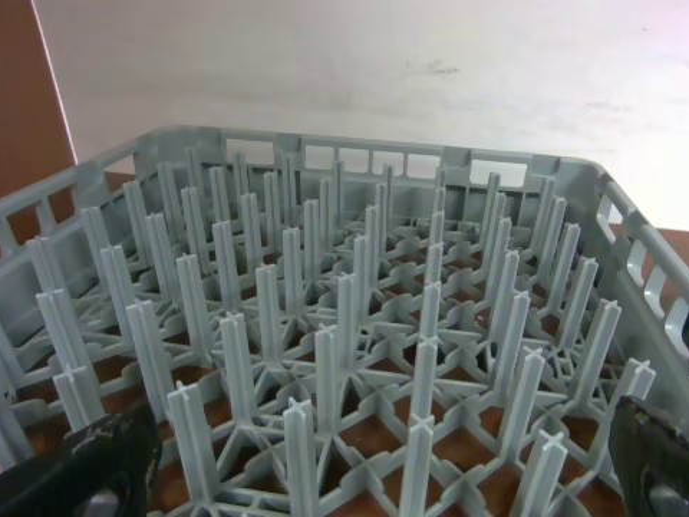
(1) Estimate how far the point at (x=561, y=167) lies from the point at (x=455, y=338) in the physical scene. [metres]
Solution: approx 0.251 m
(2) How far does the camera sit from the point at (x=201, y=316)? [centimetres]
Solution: Its depth is about 33.4 cm.
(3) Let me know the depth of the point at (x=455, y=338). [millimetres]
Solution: 355 mm from the camera.
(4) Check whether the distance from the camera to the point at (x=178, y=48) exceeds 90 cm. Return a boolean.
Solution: False
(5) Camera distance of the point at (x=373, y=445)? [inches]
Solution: The point at (x=373, y=445) sits about 11.0 in away.
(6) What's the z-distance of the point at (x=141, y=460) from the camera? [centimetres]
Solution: 9.2 cm, roughly.
